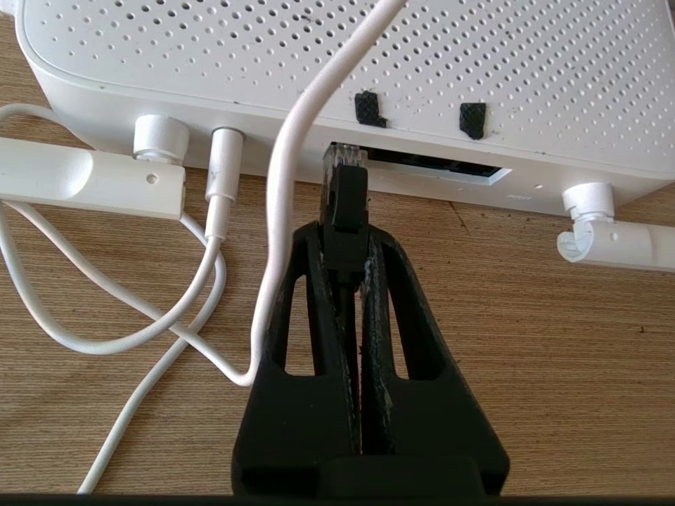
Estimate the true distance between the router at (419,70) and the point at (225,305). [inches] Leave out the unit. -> 4.3
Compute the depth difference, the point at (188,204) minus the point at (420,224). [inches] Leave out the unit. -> -1.1
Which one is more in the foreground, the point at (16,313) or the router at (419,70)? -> point at (16,313)
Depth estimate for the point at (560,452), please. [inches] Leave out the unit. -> 7.2
